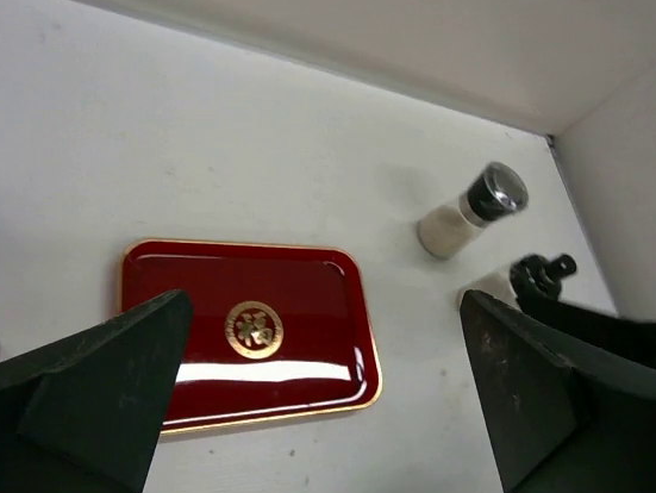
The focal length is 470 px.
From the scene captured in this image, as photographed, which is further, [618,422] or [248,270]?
[248,270]

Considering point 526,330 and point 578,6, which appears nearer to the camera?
point 526,330

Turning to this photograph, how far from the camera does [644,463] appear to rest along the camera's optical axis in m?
0.061

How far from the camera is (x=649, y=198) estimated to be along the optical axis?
751mm

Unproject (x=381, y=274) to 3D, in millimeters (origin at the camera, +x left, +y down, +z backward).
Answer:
(-62, 33, -539)

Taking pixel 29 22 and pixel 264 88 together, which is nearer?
pixel 29 22

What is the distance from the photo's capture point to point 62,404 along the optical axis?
3.27 inches

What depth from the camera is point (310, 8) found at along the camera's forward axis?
1.940 feet

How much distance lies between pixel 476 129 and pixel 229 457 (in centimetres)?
62.2

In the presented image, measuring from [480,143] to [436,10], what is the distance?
0.738 ft

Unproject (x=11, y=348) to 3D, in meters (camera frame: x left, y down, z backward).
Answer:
(0.239, 0.077, -0.351)

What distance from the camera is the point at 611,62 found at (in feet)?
2.418

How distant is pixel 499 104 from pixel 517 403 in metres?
0.790

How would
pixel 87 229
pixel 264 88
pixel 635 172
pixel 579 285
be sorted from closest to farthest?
1. pixel 87 229
2. pixel 264 88
3. pixel 579 285
4. pixel 635 172

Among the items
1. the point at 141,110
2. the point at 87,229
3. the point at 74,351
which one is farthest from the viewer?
the point at 141,110

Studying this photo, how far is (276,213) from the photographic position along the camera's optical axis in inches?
20.14

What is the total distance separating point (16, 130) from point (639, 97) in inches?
35.71

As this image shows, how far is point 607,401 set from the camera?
69 millimetres

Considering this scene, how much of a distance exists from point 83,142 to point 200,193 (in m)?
0.118

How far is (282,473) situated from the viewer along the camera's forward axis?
1.300 ft

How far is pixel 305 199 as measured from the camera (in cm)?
53.8

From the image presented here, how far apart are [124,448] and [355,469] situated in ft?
1.193

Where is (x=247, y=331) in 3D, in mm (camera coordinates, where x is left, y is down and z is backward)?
(75, 79, -434)
